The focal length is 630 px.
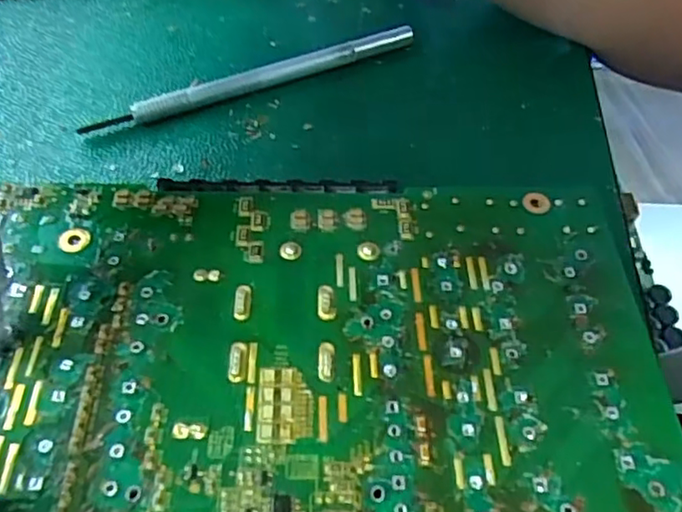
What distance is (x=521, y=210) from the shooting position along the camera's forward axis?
17.2 centimetres

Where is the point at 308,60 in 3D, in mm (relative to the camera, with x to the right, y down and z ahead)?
(-12, -75, 242)

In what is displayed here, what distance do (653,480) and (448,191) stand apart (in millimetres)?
86

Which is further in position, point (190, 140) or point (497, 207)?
point (190, 140)

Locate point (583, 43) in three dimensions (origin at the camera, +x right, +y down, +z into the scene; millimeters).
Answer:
(99, -87, 257)

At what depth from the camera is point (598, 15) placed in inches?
9.63

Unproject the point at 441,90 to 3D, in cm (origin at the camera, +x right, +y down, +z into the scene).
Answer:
(4.0, -6.5, 24.6)

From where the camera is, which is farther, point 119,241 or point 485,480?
point 119,241

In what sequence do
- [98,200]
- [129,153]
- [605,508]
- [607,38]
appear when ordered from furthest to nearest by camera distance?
[607,38] → [129,153] → [98,200] → [605,508]

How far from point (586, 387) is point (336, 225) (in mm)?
72

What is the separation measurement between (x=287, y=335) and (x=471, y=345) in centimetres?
4.3

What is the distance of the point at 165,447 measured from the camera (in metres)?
0.13

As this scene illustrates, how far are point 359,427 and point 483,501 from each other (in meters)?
0.03

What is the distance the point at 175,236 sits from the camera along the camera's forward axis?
161 millimetres

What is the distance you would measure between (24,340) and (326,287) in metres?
0.07

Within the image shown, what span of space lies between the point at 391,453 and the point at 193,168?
129 mm

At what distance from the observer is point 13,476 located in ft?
0.41

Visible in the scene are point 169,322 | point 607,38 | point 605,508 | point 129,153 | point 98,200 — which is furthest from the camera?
point 607,38

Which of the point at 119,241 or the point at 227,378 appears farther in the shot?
the point at 119,241

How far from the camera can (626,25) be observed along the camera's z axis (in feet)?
0.81

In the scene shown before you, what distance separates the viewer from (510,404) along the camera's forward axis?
0.14 meters

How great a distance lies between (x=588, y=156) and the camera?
8.96 inches

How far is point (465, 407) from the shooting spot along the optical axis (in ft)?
0.45
